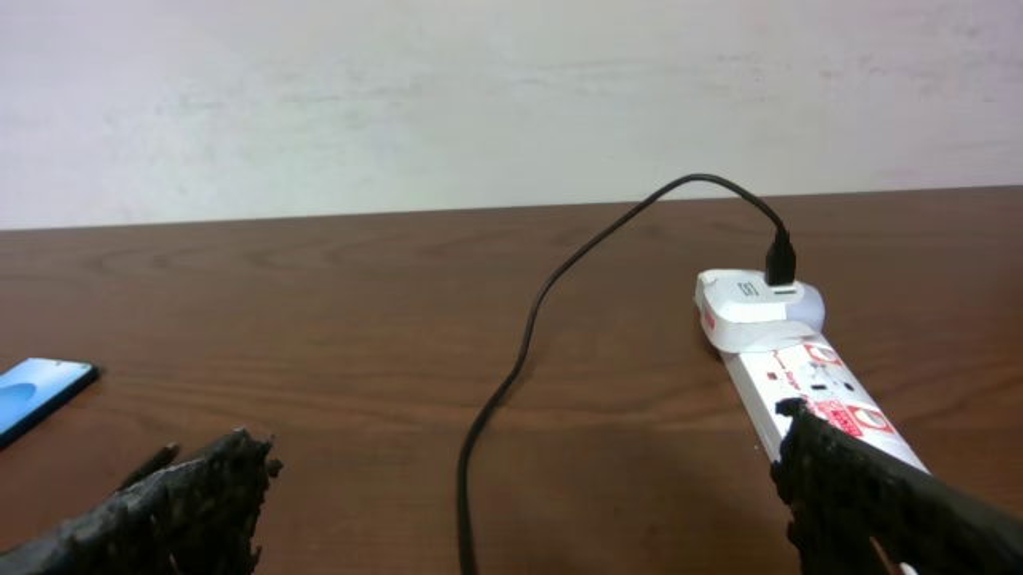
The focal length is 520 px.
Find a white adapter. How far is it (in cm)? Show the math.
Pixel: (761, 320)
Opposite edges: (747, 412), (838, 357)
Size in the image = √((838 - 747)² + (412 - 357)²) = 106 px
Physical size ≈ 6.4 cm
Distance = focal length × physical size / size in the image = 520 × 6.4 / 106 = 31.4 cm
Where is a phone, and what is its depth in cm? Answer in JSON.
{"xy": [43, 382], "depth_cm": 38.5}
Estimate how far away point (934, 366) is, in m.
0.335
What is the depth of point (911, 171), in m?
0.563
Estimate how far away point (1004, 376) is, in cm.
32.3
